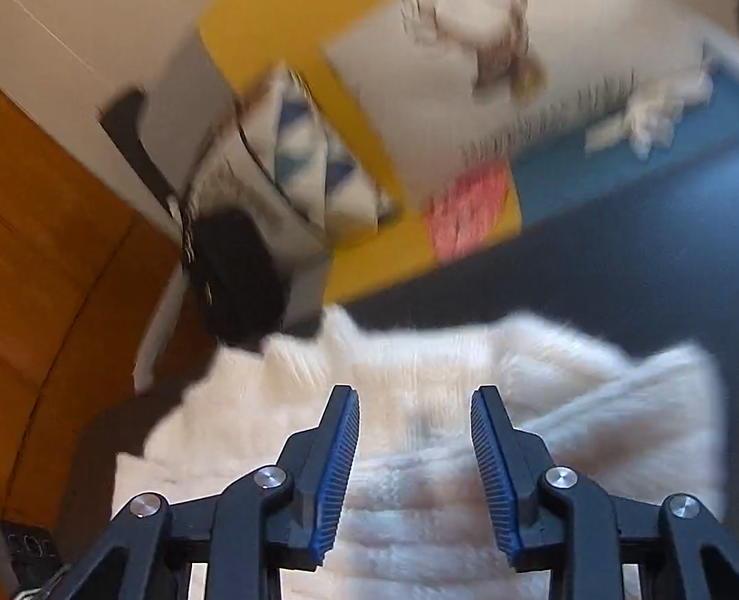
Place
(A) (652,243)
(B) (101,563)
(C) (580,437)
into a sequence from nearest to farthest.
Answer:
(B) (101,563)
(C) (580,437)
(A) (652,243)

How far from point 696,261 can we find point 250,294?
2.279ft

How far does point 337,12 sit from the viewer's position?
1.884 ft

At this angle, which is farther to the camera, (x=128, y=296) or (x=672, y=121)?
(x=128, y=296)

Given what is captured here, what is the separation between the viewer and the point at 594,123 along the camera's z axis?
1.529 feet

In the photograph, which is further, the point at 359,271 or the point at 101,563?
the point at 359,271

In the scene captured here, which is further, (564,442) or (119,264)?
(119,264)

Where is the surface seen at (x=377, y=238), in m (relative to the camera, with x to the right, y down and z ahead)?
(0.012, -0.102, 0.698)

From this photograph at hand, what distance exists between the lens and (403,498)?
14.0cm

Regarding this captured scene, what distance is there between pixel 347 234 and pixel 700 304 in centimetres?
64.9

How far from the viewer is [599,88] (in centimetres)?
43.1

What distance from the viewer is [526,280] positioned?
0.189m

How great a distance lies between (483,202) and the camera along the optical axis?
0.543 meters

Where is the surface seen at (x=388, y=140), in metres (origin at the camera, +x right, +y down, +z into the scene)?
(0.026, -0.240, 0.604)

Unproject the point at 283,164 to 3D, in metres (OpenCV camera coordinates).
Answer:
(-0.146, -0.222, 0.664)

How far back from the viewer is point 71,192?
1205 mm

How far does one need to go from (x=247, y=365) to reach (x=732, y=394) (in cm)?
27.5

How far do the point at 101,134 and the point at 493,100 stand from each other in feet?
4.253

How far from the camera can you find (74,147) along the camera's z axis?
119.1cm

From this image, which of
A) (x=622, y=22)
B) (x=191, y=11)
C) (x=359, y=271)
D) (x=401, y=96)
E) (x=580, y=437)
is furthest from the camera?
(x=191, y=11)

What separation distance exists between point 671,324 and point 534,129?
17.96 inches

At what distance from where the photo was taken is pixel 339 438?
0.097m

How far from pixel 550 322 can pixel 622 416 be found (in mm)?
71
